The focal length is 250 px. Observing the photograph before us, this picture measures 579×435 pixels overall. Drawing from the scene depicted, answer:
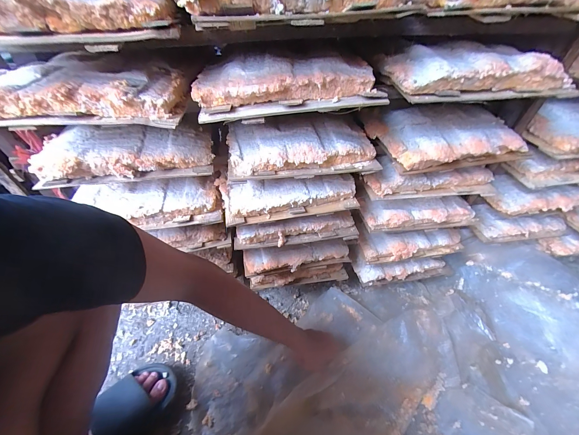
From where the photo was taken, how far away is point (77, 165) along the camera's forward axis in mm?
313

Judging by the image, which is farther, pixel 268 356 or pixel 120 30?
pixel 268 356

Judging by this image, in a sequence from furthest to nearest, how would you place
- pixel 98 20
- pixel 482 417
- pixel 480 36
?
1. pixel 482 417
2. pixel 480 36
3. pixel 98 20

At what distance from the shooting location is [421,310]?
53.9 cm

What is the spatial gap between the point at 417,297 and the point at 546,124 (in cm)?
40.8

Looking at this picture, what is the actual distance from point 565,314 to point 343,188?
547 millimetres

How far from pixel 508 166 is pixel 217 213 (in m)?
0.55

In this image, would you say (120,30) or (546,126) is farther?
(546,126)

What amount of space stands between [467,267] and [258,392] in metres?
0.56

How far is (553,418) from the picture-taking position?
0.42m

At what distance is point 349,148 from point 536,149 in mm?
349

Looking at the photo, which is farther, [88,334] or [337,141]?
[337,141]

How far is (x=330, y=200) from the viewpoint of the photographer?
423 millimetres

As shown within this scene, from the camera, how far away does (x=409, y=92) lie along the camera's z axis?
30.6 cm

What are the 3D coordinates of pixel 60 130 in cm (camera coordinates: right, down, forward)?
(-32.8, -12.5, 36.0)

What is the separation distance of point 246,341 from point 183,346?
0.14m

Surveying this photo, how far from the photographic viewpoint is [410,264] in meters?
0.58

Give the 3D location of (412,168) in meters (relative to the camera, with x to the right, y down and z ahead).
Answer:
(0.185, -0.074, 0.380)

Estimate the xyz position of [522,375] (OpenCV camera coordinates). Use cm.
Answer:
(44.0, 29.7, 47.4)

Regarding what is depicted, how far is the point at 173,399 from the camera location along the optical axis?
0.49 m

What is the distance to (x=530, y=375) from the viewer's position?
475 millimetres

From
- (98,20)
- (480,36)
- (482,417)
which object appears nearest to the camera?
(98,20)

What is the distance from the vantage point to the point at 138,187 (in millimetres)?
399
